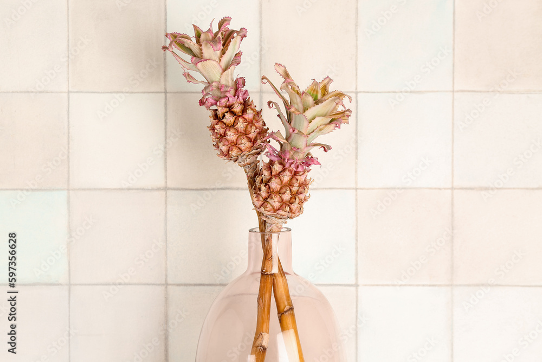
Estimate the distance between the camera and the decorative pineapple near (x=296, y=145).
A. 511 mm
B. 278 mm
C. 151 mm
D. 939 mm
A

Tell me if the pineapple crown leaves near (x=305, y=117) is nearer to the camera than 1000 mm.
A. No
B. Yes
B

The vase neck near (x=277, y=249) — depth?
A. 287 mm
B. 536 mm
B

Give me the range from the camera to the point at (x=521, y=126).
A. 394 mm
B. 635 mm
B

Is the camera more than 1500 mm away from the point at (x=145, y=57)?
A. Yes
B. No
B

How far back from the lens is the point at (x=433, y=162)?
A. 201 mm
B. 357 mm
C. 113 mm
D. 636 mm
D

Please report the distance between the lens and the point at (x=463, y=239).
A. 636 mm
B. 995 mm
A

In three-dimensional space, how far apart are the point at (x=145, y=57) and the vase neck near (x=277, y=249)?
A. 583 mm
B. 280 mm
B

